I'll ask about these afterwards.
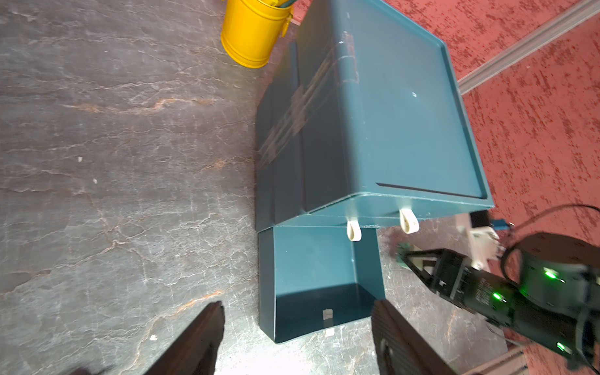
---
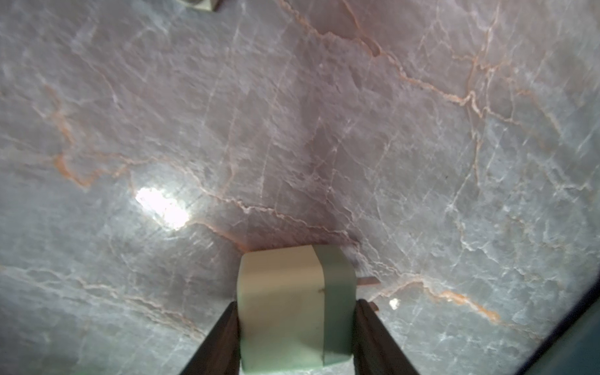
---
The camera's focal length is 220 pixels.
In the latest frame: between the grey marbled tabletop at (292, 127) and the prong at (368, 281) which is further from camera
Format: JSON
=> {"answer": "prong"}
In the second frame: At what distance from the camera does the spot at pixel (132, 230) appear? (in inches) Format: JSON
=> {"answer_in": 3.5}
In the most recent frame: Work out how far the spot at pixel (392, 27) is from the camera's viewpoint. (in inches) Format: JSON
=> {"answer_in": 3.9}
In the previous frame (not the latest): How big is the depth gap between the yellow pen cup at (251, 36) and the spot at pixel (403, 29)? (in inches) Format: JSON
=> {"answer_in": 4.3}
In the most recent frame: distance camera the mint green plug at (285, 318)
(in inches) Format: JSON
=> {"answer_in": 3.2}
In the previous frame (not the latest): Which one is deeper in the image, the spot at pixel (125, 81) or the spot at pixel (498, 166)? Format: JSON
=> {"answer": "spot at pixel (498, 166)"}
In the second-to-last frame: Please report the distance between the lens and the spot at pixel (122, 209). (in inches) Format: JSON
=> {"answer_in": 10.4}
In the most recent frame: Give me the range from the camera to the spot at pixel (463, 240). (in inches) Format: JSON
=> {"answer_in": 5.0}
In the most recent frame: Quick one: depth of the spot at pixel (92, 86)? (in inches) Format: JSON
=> {"answer_in": 3.1}
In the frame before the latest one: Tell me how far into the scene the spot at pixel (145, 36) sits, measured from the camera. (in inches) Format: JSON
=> {"answer_in": 13.0}
